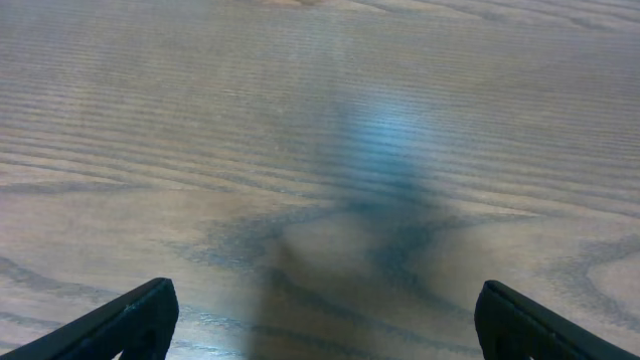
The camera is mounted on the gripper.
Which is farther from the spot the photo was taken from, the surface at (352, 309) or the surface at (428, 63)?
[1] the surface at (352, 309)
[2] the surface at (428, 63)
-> 2
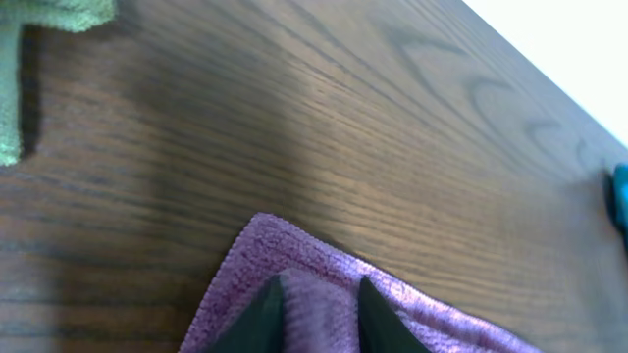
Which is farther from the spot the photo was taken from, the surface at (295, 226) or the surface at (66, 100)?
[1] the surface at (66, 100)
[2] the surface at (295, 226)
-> 2
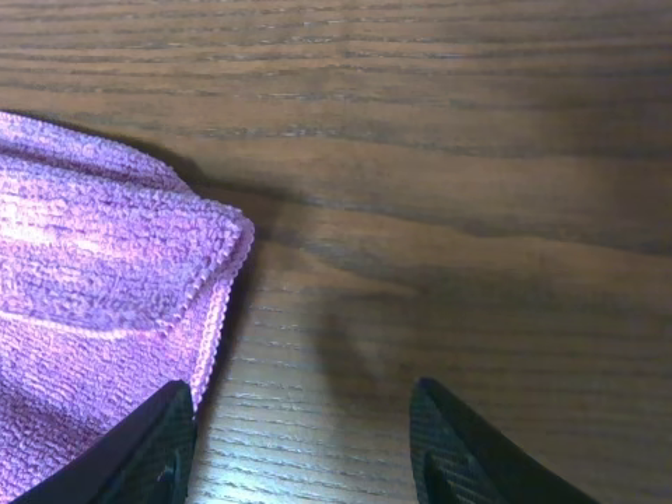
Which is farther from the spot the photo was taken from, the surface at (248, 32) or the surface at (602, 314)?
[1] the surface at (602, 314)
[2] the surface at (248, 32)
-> 2
